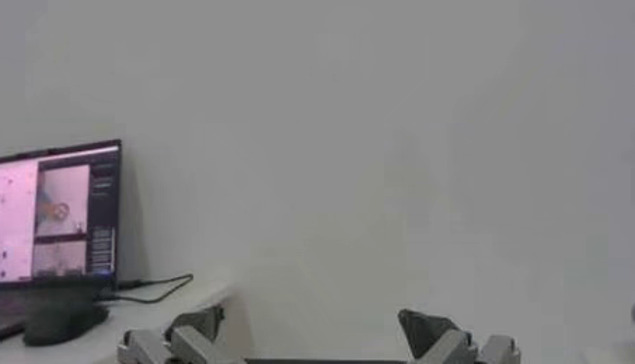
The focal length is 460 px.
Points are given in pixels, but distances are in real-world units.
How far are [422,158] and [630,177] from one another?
0.266m

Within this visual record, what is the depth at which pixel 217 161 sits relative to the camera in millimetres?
744

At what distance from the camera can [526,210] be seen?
25.49 inches

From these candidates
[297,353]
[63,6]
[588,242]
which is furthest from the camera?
[63,6]

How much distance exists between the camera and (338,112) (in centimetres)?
70.4

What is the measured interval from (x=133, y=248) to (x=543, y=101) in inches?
26.61

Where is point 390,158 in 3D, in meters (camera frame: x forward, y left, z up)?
(0.687, -0.106, 0.033)

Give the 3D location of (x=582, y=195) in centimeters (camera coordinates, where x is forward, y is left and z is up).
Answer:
(63.3, -35.5, -1.9)

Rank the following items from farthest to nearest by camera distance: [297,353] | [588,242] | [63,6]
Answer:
[63,6] > [297,353] > [588,242]

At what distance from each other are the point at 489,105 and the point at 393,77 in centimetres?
14.1

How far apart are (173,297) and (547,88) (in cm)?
59.8

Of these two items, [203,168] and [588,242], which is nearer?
[588,242]

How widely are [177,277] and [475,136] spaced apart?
518mm

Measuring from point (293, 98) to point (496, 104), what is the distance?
29.3 cm

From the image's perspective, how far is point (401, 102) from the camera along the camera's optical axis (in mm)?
684

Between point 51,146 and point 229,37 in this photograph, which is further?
point 51,146

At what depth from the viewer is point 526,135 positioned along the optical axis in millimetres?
648

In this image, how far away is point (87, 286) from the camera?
71.6cm

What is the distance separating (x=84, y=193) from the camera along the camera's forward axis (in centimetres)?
75.6

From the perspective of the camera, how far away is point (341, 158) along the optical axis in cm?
70.2

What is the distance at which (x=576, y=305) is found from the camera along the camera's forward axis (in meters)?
0.633

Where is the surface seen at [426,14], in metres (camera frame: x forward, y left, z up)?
(0.676, -0.155, 0.238)

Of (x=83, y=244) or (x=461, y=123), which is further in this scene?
(x=83, y=244)
